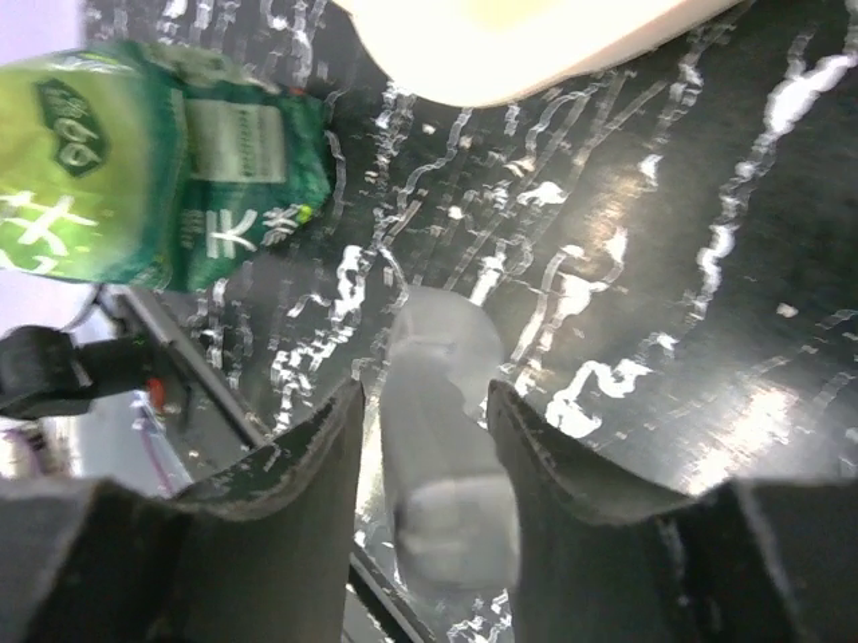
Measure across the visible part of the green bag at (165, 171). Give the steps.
Actual span ≈ 14.2 cm
Endpoints: (165, 46), (165, 288)
Span in pixels = 288 - 46 = 242 px
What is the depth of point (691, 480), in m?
0.219
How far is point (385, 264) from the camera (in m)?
0.325
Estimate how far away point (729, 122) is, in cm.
19.0
